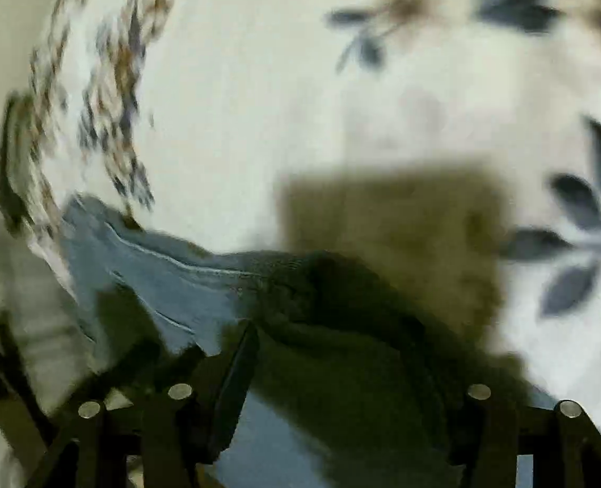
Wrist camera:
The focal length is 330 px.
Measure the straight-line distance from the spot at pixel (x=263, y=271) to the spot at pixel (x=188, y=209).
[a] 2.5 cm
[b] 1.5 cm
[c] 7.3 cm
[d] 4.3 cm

[c]

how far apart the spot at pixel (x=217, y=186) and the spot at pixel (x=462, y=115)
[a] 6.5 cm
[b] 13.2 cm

[b]

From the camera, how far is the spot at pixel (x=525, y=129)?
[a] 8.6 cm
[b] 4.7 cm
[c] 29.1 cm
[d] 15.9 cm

[a]

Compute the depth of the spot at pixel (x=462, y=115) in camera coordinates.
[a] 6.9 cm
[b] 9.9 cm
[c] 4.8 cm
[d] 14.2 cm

[b]

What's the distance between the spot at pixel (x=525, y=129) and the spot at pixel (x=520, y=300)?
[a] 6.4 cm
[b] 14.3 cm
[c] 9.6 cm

[a]

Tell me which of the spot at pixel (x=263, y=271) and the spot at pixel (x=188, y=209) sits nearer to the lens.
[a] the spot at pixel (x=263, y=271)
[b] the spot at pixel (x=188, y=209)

[a]

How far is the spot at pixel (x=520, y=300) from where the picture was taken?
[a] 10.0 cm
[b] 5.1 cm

[a]

